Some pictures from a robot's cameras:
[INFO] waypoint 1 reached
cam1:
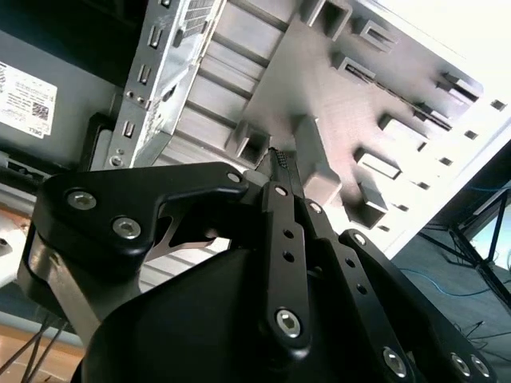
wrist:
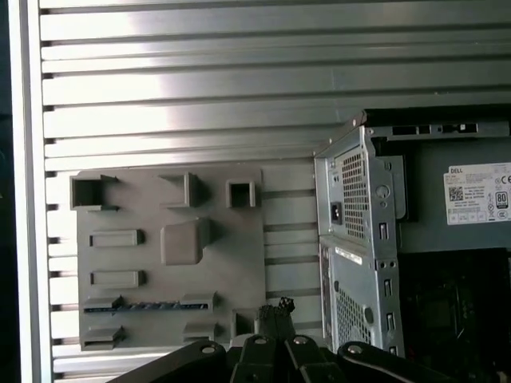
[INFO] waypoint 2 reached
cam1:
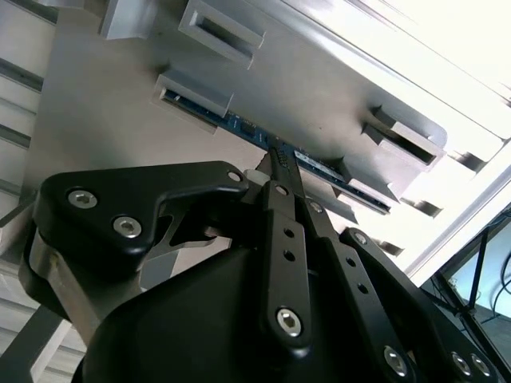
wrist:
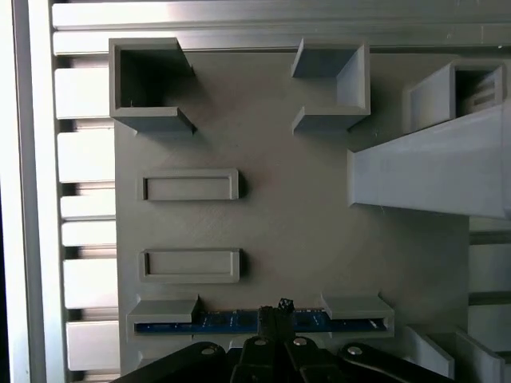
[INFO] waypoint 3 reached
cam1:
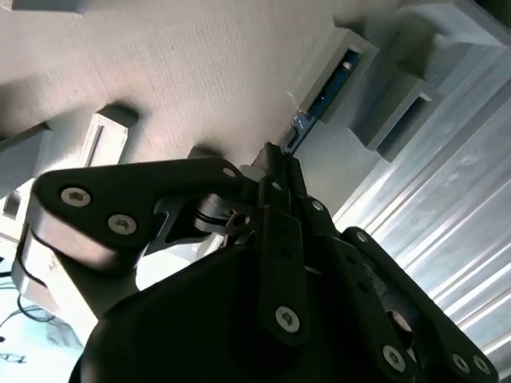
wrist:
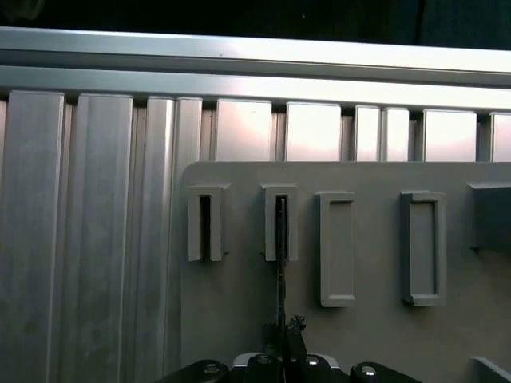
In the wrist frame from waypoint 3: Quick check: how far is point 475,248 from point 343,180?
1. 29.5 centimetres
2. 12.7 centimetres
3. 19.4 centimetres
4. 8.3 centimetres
4
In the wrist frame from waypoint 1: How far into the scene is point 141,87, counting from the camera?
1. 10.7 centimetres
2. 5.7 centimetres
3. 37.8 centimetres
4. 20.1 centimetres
3
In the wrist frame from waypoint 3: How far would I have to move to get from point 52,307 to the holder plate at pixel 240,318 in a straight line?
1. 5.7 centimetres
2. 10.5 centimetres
2
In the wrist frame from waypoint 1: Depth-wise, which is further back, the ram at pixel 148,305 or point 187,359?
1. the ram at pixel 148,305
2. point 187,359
1
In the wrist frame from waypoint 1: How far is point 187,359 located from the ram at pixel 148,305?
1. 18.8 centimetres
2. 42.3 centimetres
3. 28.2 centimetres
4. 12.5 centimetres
3
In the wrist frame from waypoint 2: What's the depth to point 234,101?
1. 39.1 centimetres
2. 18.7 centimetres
2
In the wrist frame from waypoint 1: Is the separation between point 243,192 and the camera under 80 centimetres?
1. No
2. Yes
2
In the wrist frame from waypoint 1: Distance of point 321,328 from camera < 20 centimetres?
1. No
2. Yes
1
